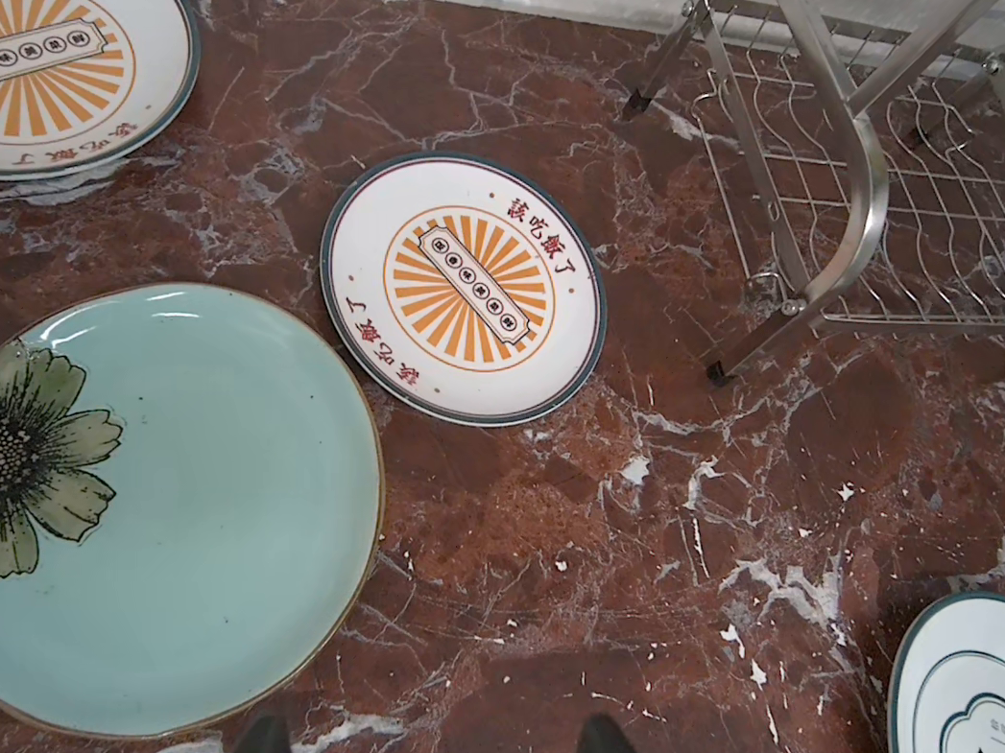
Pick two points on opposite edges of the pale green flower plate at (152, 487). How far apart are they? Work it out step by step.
Physical size ≈ 19.2 cm
Edges: (75, 307), (220, 716)
Size in the image = √((220 − 75)² + (716 − 307)²) = 434 px
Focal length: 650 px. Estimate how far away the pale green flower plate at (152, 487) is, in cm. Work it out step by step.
Distance = focal length × physical size / size in the image = 650 × 19.2 / 434 = 28.8 cm
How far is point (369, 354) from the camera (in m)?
0.359
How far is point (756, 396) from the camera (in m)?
0.446
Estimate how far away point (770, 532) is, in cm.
40.6
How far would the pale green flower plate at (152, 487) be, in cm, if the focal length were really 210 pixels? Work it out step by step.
Distance = focal length × physical size / size in the image = 210 × 19.2 / 434 = 9.3 cm
